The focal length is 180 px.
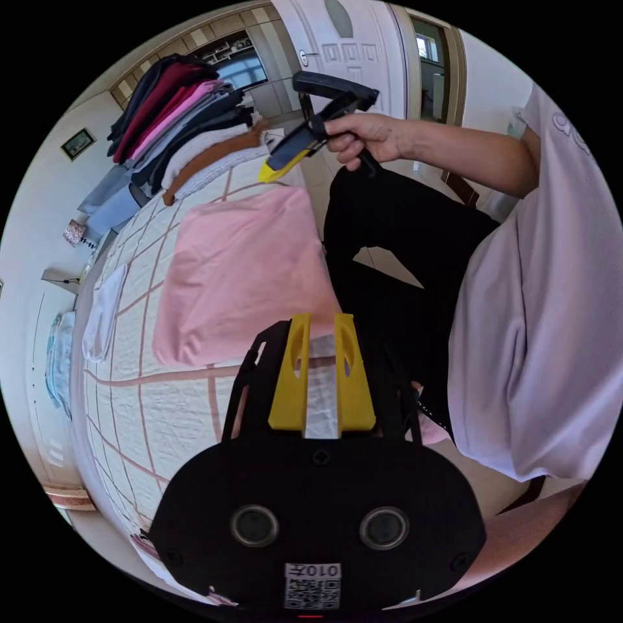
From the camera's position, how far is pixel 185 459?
163 millimetres

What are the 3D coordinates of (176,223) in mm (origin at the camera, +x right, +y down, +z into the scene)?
(-347, -237, 341)

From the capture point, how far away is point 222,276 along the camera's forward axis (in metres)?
0.227

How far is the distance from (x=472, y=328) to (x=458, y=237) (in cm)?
16.8

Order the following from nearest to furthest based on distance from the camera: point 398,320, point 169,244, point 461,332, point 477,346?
point 477,346 → point 461,332 → point 398,320 → point 169,244

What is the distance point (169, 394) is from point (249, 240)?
0.253m

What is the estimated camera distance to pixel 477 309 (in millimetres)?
144

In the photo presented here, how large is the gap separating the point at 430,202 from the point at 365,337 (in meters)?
0.309

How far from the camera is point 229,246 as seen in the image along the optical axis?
0.241 m

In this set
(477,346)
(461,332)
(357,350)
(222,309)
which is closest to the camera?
(357,350)

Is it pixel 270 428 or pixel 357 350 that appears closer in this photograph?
pixel 270 428

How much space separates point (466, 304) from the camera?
0.164 m

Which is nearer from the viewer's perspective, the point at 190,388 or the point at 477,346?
the point at 477,346

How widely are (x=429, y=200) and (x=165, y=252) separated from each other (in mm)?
537

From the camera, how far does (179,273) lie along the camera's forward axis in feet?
0.761

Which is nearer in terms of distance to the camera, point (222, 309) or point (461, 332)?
point (461, 332)

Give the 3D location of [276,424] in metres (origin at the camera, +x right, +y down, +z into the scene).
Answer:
(-0.014, 0.040, 0.061)

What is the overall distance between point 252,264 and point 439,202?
13.04 inches

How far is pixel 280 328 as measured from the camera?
0.107 m

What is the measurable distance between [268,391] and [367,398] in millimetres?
42

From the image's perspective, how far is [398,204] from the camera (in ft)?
0.843

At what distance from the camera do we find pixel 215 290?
220 mm

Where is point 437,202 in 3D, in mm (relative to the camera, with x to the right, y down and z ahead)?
(217, -203, 238)
